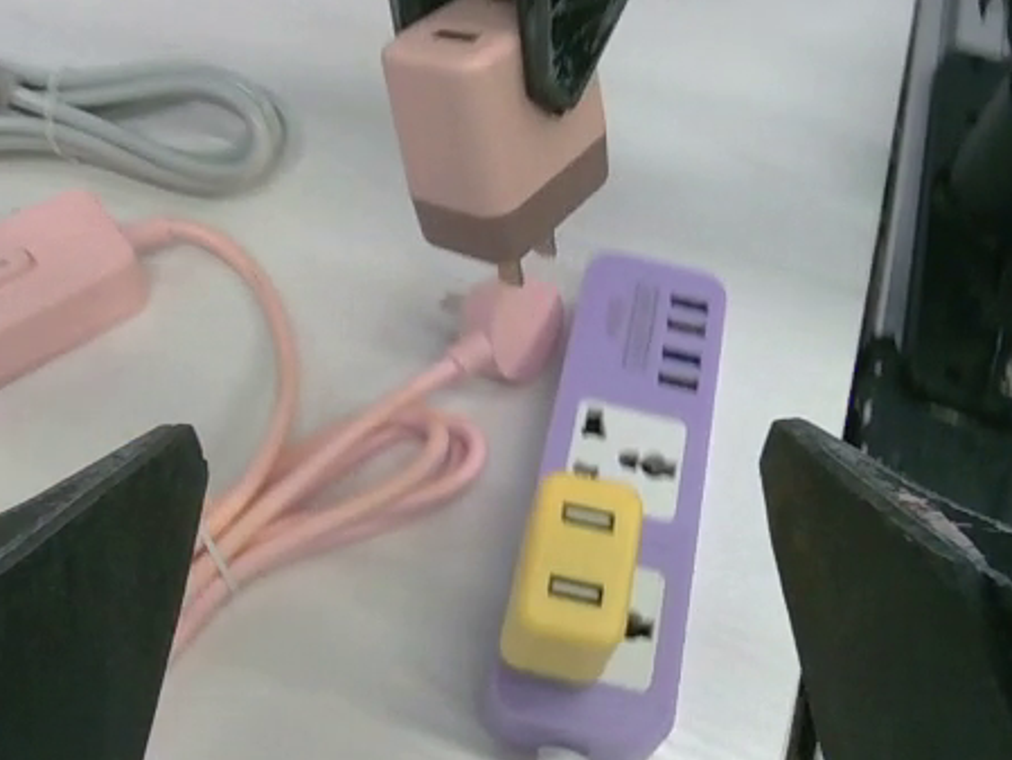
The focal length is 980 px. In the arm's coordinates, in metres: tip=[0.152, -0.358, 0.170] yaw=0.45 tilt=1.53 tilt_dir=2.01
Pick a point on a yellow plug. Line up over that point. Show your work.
Yellow plug: at (562, 632)
Spot straight below the gripper: (454, 723)
Error right in the image ≈ 0.022 m
Error up in the image ≈ -0.001 m
Image right, in the arm's axes = (cos(yaw), sin(yaw)) = (cos(0.45), sin(0.45)) = (0.900, 0.435)
Image up, in the arm's axes = (-sin(yaw), cos(yaw)) = (-0.435, 0.900)
Move = error right × image right + error up × image up = 0.022 × (0.900, 0.435) + (-0.001) × (-0.435, 0.900) = (0.020, 0.009) m
New position = tip + move = (0.152, -0.358) + (0.020, 0.009) = (0.172, -0.349) m
Length of the move = √(0.020² + 0.009²) = 0.022 m
Lined up before moving (within 0.02 m)? 0.022 ≥ 0.02, so no
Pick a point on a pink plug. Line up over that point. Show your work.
Pink plug: at (510, 312)
Spot straight below the gripper: (454, 723)
Error right in the image ≈ 0.016 m
Error up in the image ≈ 0.120 m
Image right, in the arm's axes = (cos(yaw), sin(yaw)) = (cos(0.45), sin(0.45)) = (0.900, 0.435)
Image up, in the arm's axes = (-sin(yaw), cos(yaw)) = (-0.435, 0.900)
Move = error right × image right + error up × image up = 0.016 × (0.900, 0.435) + 0.120 × (-0.435, 0.900) = (-0.038, 0.115) m
New position = tip + move = (0.152, -0.358) + (-0.038, 0.115) = (0.114, -0.243) m
Length of the move = √((-0.038)² + 0.115²) = 0.121 m
Lined up before moving (within 0.02 m)? 0.121 ≥ 0.02, so no
